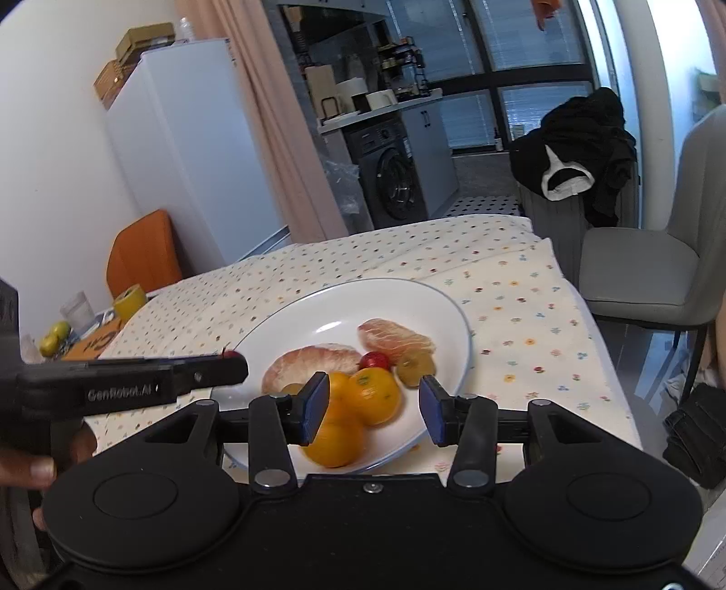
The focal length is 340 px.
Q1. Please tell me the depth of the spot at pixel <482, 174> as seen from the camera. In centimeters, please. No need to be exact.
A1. ~253 cm

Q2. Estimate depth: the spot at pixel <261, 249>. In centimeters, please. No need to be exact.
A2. ~124 cm

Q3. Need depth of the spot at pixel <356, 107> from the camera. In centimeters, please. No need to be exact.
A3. ~191 cm

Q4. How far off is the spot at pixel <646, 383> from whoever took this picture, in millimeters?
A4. ~727 mm

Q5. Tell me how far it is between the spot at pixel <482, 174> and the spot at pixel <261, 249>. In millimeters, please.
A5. ~2022 mm

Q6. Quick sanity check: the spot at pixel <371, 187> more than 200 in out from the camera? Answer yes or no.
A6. no

